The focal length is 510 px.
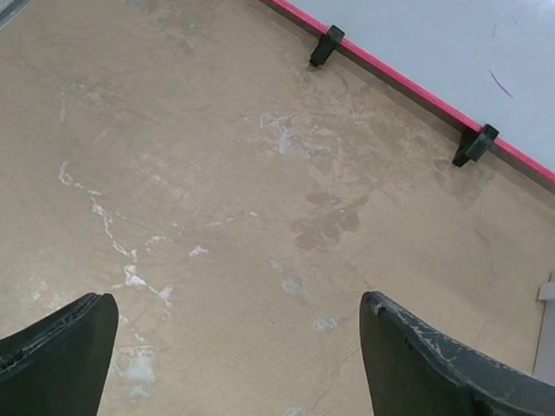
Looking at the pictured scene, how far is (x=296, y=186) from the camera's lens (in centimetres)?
39.9

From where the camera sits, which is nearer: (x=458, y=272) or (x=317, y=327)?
(x=317, y=327)

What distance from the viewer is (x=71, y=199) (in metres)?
0.35

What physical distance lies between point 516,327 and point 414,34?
9.89 inches

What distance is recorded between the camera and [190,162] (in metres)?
0.38

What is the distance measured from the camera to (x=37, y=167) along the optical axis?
35.0cm

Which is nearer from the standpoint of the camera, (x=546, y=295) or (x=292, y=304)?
(x=292, y=304)

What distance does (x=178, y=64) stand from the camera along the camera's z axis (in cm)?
40.5

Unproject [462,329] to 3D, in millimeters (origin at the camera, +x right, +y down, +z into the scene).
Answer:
(146, 96, 401)

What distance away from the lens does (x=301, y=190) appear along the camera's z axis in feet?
1.31

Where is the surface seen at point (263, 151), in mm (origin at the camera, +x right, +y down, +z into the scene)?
(-11, -44, 401)

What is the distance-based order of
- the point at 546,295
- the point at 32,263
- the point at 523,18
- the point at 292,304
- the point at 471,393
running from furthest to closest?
the point at 546,295 > the point at 523,18 > the point at 292,304 > the point at 32,263 > the point at 471,393

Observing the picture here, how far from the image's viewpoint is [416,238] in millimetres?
415

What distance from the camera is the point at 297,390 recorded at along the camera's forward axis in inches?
13.86

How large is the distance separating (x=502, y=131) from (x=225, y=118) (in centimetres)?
22.8

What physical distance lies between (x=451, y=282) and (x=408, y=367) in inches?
13.05

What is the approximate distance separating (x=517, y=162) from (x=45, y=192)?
15.80 inches

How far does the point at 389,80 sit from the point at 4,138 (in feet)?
1.04

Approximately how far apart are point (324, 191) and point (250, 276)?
0.304 feet

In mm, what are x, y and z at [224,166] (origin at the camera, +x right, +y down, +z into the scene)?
(-41, -31, 388)

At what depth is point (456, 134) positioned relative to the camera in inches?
18.07

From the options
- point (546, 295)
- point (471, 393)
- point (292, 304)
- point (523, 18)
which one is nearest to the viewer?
point (471, 393)

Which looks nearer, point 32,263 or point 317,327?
point 32,263
